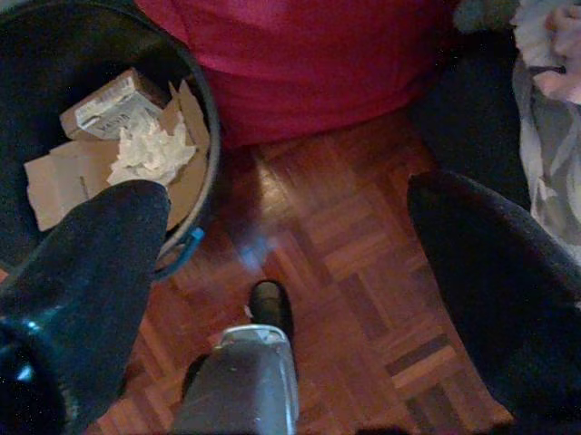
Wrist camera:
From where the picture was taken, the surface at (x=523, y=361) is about 2.5 in away.
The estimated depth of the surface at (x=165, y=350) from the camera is 25.4 in.
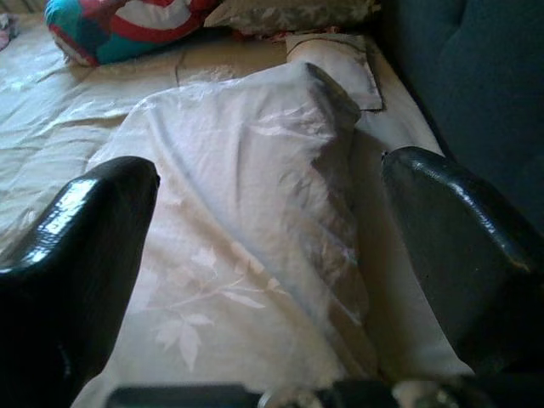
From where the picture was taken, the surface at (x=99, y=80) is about 34.4 in away.
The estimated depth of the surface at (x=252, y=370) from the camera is 9.4 in.
